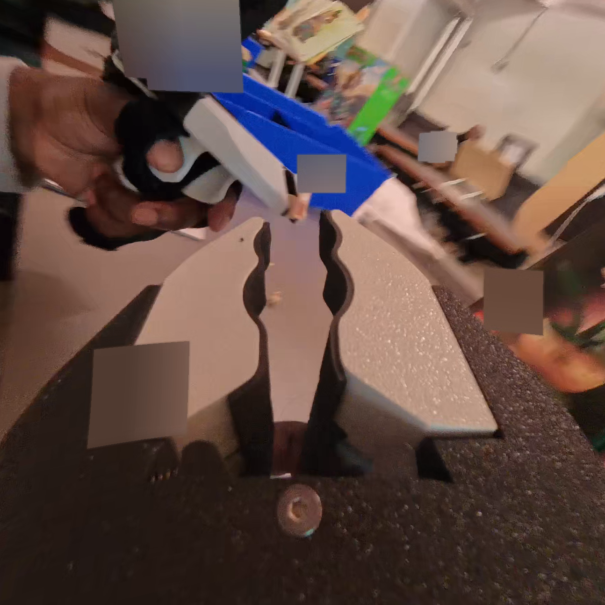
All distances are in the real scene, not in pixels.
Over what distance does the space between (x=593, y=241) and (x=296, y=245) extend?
0.302 metres

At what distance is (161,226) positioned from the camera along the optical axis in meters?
0.187

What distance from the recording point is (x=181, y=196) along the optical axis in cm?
18.7

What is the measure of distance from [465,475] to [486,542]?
0.035 feet

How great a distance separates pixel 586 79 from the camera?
4.024 metres

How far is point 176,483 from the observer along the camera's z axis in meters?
0.056

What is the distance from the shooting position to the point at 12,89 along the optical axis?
0.195 m

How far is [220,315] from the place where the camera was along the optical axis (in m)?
0.086

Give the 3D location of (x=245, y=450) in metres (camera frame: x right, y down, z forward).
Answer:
(-0.031, 0.075, 0.212)

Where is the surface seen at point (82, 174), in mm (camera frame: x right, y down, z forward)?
(-125, -74, 205)

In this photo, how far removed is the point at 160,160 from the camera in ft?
0.512

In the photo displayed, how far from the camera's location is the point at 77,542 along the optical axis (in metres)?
0.051

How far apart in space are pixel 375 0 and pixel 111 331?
4.006ft

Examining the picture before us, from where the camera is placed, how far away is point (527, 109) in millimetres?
4494

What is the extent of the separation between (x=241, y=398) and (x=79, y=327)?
0.201 metres

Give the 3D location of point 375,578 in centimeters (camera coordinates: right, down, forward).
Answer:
(0.8, 3.1, 4.9)
